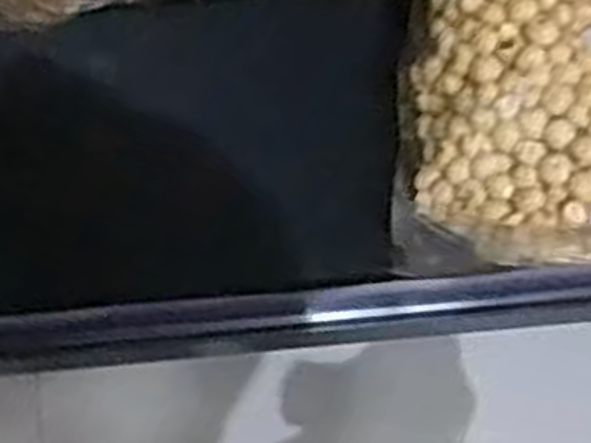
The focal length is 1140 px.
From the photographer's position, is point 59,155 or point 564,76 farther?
point 59,155

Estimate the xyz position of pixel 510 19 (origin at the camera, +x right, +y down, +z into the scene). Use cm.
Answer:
(12.7, -11.9, 68.3)

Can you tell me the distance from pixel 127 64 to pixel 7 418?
0.268 metres

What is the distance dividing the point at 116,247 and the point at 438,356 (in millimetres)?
259

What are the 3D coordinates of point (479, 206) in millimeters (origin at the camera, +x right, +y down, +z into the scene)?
(108, -9, 677)

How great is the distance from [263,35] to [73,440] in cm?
31.9

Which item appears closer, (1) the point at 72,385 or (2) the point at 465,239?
(2) the point at 465,239

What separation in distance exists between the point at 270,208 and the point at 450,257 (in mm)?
122

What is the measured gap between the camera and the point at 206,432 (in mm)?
823

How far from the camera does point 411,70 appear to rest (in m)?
0.723

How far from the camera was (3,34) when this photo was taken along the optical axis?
0.790 metres

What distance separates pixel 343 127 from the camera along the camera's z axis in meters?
0.736

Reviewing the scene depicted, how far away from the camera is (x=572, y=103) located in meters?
0.659

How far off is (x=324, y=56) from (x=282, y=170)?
81mm

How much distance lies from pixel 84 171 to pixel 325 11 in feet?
0.637

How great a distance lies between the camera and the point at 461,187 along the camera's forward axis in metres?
0.683

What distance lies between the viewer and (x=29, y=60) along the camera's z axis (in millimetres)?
786

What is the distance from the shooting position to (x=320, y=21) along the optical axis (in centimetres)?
76.0

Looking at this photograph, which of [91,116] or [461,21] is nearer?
[461,21]

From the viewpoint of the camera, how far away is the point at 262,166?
74.7 centimetres

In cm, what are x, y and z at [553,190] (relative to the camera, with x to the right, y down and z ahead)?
(14.6, -1.7, 65.2)
